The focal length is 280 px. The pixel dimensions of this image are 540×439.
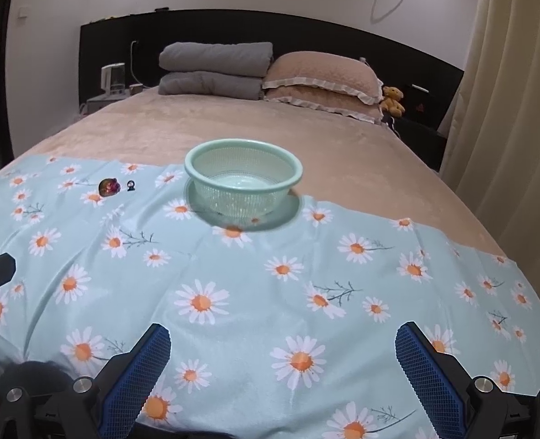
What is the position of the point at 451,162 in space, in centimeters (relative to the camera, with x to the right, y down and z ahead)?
(113.4, -39.1, 148.6)

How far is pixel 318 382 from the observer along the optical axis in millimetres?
248

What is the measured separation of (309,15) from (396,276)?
6.204ft

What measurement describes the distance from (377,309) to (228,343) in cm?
19.5

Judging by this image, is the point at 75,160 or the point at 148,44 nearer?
the point at 75,160

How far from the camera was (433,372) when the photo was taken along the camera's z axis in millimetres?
70

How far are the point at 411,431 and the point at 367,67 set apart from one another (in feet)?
5.75

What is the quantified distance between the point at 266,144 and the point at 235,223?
0.659ft

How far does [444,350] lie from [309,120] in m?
1.08

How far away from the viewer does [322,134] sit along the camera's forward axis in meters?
1.01

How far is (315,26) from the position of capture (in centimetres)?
155.2

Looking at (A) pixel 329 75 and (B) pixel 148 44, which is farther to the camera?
(B) pixel 148 44

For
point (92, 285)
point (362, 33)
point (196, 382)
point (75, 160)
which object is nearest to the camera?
point (196, 382)

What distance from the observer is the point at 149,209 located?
0.44 meters

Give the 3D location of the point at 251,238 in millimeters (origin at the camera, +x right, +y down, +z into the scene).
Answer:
(-29, 30, 433)

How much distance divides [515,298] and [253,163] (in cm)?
62.4

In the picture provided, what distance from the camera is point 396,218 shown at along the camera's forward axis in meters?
0.55

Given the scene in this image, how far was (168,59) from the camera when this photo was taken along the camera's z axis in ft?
4.43

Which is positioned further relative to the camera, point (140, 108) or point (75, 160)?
point (140, 108)

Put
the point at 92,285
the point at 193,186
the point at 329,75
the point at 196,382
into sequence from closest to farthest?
the point at 196,382, the point at 92,285, the point at 193,186, the point at 329,75

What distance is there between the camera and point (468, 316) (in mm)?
315

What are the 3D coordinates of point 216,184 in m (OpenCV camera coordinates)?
(-0.079, -0.052, 0.410)

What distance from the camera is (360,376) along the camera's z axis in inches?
10.14
